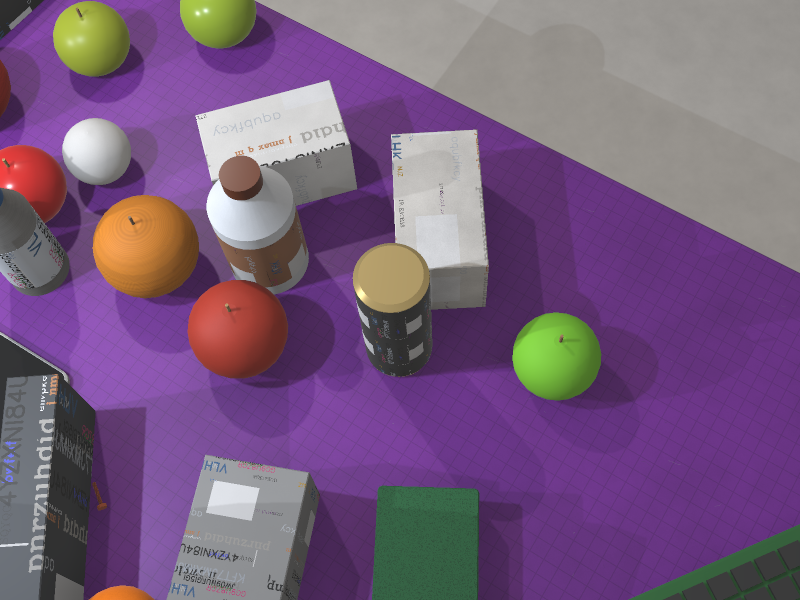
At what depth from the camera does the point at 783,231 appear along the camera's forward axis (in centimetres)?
162.3

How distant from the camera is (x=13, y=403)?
0.723 metres

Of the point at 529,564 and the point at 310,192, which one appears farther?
the point at 310,192

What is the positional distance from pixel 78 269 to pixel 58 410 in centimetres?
17.4

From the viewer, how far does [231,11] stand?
0.903 meters

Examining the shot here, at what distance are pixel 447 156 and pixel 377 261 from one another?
14.3 cm

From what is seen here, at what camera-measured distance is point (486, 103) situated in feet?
5.736

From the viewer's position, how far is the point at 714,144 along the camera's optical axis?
1695 millimetres

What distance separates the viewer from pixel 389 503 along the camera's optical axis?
0.732m

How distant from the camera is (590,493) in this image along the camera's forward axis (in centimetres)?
76.6

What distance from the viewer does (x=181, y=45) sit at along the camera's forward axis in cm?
95.6

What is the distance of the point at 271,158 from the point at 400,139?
104 millimetres

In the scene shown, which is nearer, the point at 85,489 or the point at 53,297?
the point at 85,489

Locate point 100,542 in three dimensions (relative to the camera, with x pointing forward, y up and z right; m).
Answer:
(0.766, -0.182, -0.224)

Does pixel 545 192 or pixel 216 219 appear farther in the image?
pixel 545 192

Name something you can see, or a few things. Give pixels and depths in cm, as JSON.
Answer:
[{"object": "can", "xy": [394, 308], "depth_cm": 69.1}]

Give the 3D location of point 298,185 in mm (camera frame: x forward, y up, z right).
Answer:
(851, 95, -84)

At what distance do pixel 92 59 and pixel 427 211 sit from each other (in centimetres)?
34.7
